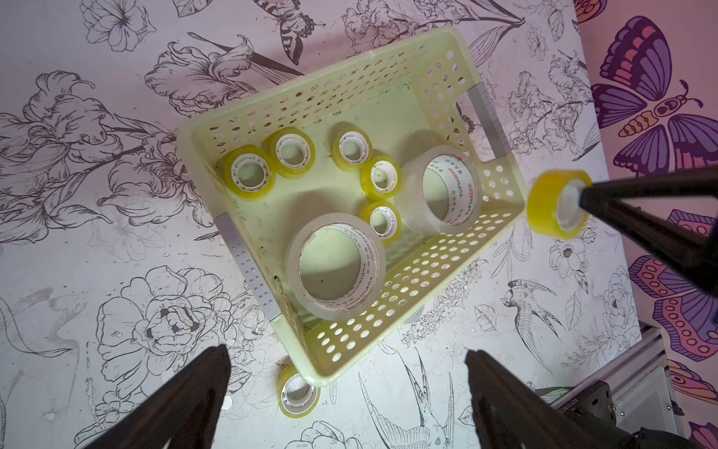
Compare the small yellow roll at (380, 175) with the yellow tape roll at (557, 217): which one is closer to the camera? the yellow tape roll
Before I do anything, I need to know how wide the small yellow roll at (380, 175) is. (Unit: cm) around 5.0 centimetres
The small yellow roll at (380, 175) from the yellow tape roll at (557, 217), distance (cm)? around 18.0 centimetres
